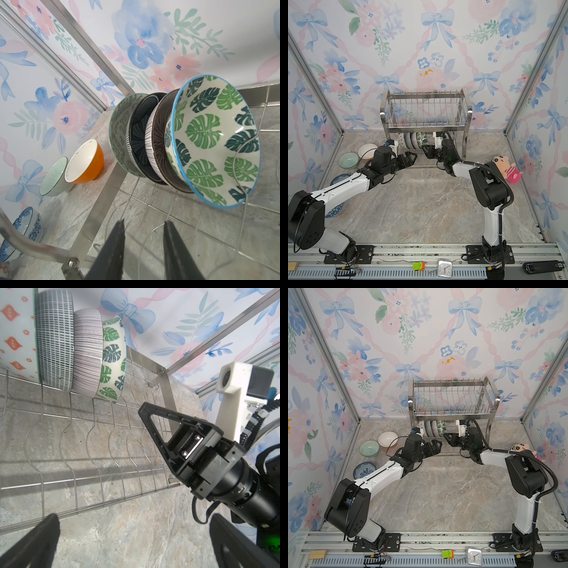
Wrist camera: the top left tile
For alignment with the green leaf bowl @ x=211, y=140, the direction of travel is right.
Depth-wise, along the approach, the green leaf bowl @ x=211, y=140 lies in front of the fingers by 11.9 centimetres.
